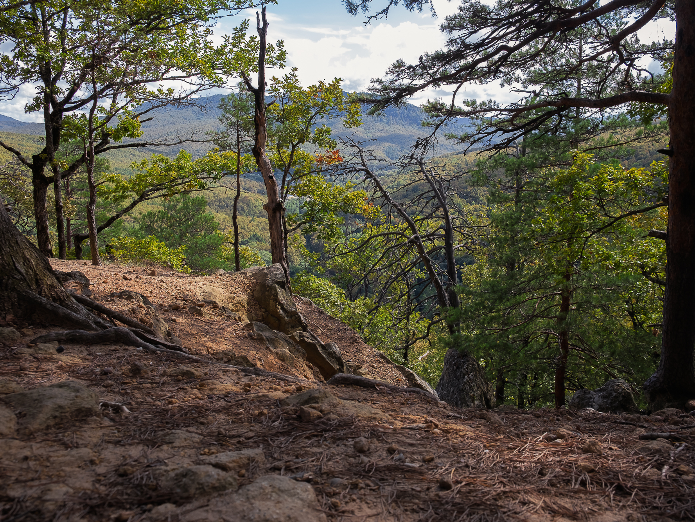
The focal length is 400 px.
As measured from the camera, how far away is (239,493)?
1.51 m

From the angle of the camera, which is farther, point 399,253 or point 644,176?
point 399,253

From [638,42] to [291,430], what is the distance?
23.0 feet

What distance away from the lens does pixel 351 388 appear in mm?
3233

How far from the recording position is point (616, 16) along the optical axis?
5377 millimetres

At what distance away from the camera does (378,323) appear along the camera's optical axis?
11.8 meters

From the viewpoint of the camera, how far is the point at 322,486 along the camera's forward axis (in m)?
1.66

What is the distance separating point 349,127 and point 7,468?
412 inches

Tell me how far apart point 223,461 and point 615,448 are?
2.09 metres

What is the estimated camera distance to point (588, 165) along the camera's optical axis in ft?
28.3

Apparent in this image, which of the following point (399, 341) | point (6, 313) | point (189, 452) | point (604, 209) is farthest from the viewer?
point (399, 341)

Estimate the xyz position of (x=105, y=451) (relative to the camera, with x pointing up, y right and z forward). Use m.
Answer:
(-0.84, -1.07, 1.80)

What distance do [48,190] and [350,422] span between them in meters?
27.1

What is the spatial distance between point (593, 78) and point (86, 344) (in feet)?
25.7

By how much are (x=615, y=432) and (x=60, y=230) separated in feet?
42.0

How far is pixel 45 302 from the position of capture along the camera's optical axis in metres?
3.36

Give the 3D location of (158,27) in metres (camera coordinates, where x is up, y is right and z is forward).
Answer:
(5.21, -4.20, 9.01)

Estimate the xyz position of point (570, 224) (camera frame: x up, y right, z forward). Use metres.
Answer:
(0.64, 3.93, 6.85)

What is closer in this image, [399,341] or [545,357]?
[545,357]

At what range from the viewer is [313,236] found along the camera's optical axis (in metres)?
18.8

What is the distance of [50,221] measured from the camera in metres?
24.3

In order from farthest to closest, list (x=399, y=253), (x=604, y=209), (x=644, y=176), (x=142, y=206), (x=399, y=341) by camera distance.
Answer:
(x=142, y=206)
(x=399, y=341)
(x=399, y=253)
(x=644, y=176)
(x=604, y=209)

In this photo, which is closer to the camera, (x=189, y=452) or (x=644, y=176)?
(x=189, y=452)
